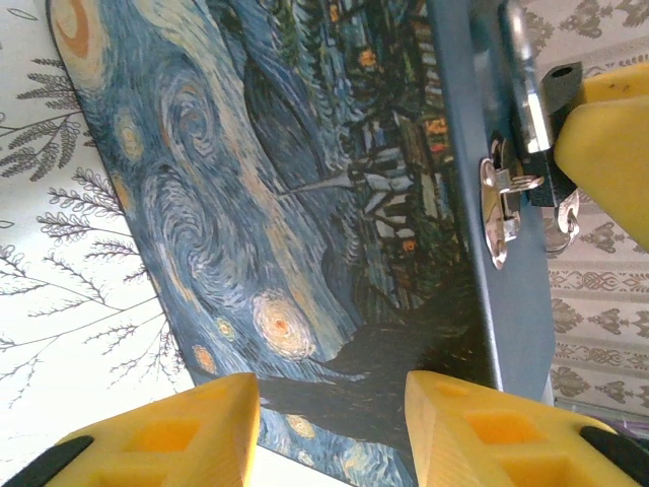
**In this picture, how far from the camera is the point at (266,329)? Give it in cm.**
12 cm

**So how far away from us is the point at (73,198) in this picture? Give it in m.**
0.14 m

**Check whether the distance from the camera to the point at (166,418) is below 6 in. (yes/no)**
yes

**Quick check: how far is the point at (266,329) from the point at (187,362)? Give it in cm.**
6 cm

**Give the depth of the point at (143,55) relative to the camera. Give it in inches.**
4 in

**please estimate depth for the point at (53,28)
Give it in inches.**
5 in

